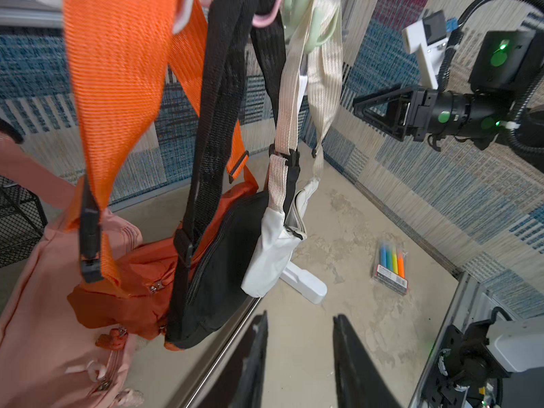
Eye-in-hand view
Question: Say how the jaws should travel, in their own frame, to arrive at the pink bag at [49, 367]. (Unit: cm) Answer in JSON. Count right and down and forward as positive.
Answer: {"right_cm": -29.4, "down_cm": 19.7, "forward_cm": 9.0}

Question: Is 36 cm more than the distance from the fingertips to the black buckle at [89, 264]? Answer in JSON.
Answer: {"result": true}

